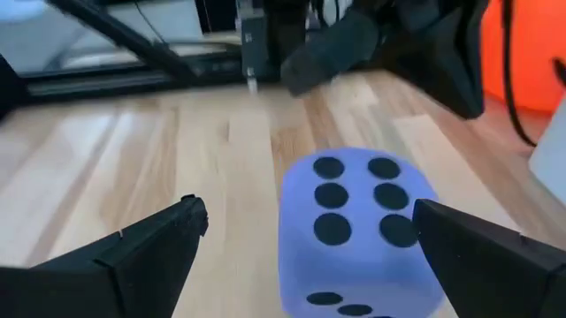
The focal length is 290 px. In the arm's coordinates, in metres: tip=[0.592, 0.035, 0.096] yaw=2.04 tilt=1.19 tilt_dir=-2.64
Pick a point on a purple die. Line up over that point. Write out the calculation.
Purple die: pixel (359, 230)
Spot straight below the gripper: (312, 245)
Offset right in the picture ≈ 0.021 m
Offset up in the picture ≈ 0.005 m
Picture right, in the arm's axes = (cos(yaw), sin(yaw)) = (cos(2.04), sin(2.04)) = (-0.452, 0.892)
Picture up, in the arm's axes = (-sin(yaw), cos(yaw)) = (-0.892, -0.452)
Move = offset right · picture right + offset up · picture up = 0.021 · (-0.452, 0.892) + 0.005 · (-0.892, -0.452) = (-0.014, 0.016) m
New position = tip + move = (0.592, 0.035) + (-0.014, 0.016) = (0.578, 0.051) m
Distance to move = √((-0.014)² + 0.016²) = 0.021 m
Lined up to begin with (within 0.02 m)? 0.021 ≥ 0.02, so no
